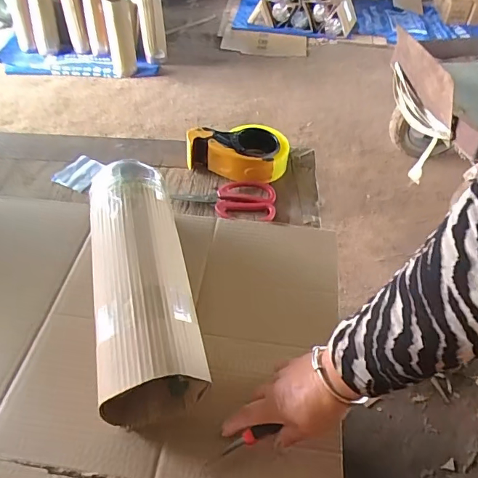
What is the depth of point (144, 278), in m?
0.49
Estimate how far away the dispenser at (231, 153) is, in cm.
78.6
